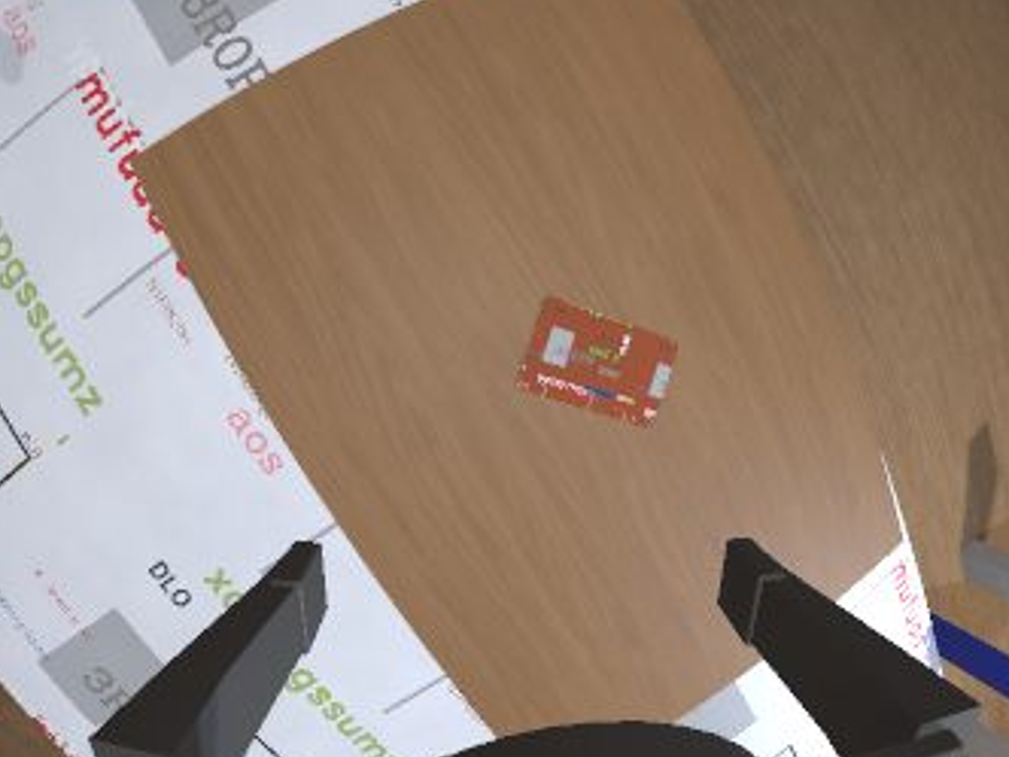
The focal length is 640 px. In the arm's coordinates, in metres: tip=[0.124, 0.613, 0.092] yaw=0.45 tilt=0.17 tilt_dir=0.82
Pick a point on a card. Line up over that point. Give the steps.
Card: pixel (597, 363)
Where the gripper would land: (446, 438)
Error right in the picture: about 0.085 m
Error up in the picture: about 0.041 m
Picture right, in the arm's axes = (cos(yaw), sin(yaw)) = (cos(0.45), sin(0.45)) = (0.900, 0.435)
Picture up, in the arm's axes = (-sin(yaw), cos(yaw)) = (-0.435, 0.900)
Move = error right * picture right + error up * picture up = 0.085 * (0.900, 0.435) + 0.041 * (-0.435, 0.900) = (0.059, 0.074) m
Target = tip + move = (0.124, 0.613) + (0.059, 0.074) = (0.183, 0.687) m
Length of the move = sqrt(0.059^2 + 0.074^2) = 0.095 m
Lined up before moving (within 0.02 m)? 0.095 >= 0.02, so no
